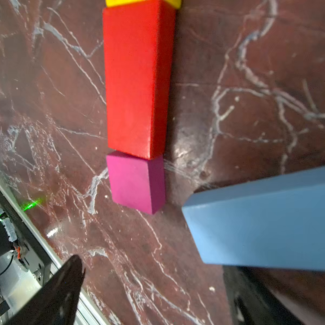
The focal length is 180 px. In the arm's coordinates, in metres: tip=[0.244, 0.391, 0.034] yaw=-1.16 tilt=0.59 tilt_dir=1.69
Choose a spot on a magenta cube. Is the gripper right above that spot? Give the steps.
Magenta cube: at (134, 183)
Where the gripper would land: (173, 236)
Gap right in the image ~ -0.016 m
Gap up in the image ~ 0.036 m
Image right, in the arm's axes = (cos(yaw), sin(yaw)) = (cos(-1.16), sin(-1.16)) = (0.399, -0.917)
Image up, in the arm's axes = (-sin(yaw), cos(yaw)) = (0.917, 0.399)
Move = gap right * image right + gap up * image up = -0.016 * (0.399, -0.917) + 0.036 * (0.917, 0.399) = (0.027, 0.029) m
New position = tip + move = (0.244, 0.391) + (0.027, 0.029) = (0.271, 0.420) m
Distance to move = sqrt(0.027**2 + 0.029**2) = 0.040 m
Lined up (within 0.02 m)? 0.040 >= 0.02, so no
